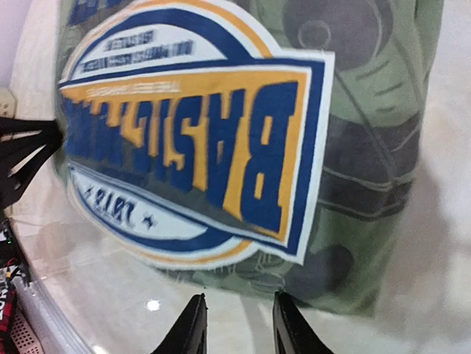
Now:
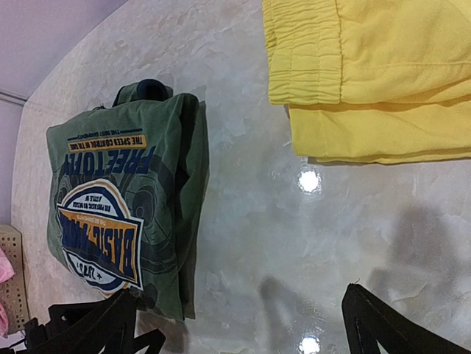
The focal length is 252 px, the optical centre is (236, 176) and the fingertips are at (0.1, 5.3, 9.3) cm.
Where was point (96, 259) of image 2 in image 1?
[140, 182]
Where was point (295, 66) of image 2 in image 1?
out of view
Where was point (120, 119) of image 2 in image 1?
out of view
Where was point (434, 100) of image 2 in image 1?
out of view
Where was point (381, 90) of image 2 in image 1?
out of view
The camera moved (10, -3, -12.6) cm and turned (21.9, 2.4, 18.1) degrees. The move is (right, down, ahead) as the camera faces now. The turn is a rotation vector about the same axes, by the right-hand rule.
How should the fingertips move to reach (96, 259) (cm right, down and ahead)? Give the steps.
Match in image 1: (140, 182)
Lens distortion: too large to triangulate
Depth by eye ≈ 22.1 cm
Right of the camera ≈ -14.5 cm
Down from the camera ≈ 8.6 cm
Offset = (right, down, depth) − fingertips = (-14.5, 8.6, 22.1) − (0.1, 5.3, 9.3) = (-14.6, 3.3, 12.8) cm
Between the fingers? no
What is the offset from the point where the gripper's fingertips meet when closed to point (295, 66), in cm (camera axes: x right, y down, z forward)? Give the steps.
Match in image 1: out of view, so can't triangulate
Depth by eye ≈ 14.6 cm
Right of the camera ≈ 3.7 cm
Down from the camera ≈ -7.0 cm
Offset = (right, down, depth) − fingertips = (3.7, -7.0, 14.6) − (0.1, 5.3, 9.3) = (3.6, -12.3, 5.3) cm
Between the fingers? no
